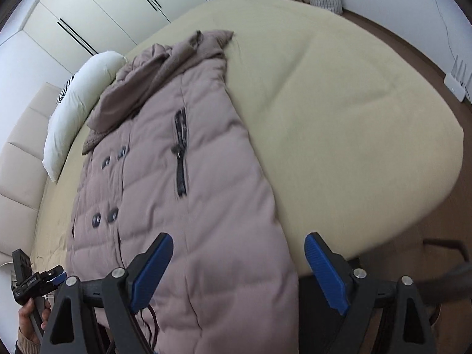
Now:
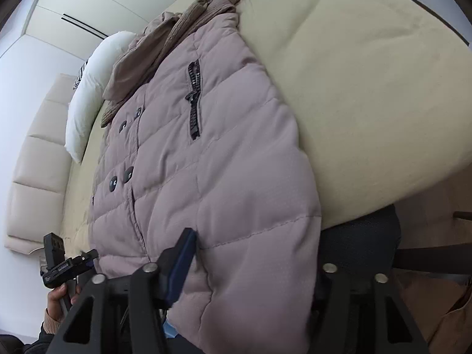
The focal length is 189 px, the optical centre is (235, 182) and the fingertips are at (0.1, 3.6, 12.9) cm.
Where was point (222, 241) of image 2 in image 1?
[210, 292]
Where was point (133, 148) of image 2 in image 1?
[118, 189]
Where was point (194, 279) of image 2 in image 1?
[184, 319]
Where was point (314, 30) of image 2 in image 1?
[296, 92]
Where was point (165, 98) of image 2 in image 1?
[152, 146]
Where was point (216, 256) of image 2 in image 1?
[205, 303]
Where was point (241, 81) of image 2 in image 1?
[226, 147]
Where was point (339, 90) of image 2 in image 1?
[313, 163]
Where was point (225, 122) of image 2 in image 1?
[211, 188]
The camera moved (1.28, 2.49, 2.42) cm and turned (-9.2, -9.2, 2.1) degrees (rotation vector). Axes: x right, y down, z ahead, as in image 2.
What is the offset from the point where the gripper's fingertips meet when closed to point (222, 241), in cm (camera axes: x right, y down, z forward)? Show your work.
Match in image 1: (210, 292)
Lens distortion: too large to triangulate
Depth by eye ≈ 11.2 cm
Right of the camera ≈ -0.8 cm
Down from the camera ≈ 3.7 cm
From the fingertips = (right, down, depth) - fingertips = (-0.8, 3.7, 11.2) - (0.1, 3.6, 12.9) = (-0.9, 0.1, -1.7) cm
If I closed now, would that point be between the fingertips? yes
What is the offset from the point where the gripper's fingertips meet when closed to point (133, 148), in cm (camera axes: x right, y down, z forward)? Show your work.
Match in image 1: (118, 189)
Lens distortion: too large to triangulate
Depth by eye ≈ 23.4 cm
Right of the camera ≈ -14.4 cm
Down from the camera ≈ -4.7 cm
From the fingertips = (right, down, depth) - fingertips = (-14.4, -4.7, 23.4) - (0.1, 3.6, 12.9) = (-14.5, -8.3, 10.5) cm
If I closed now, would that point be between the fingertips? no
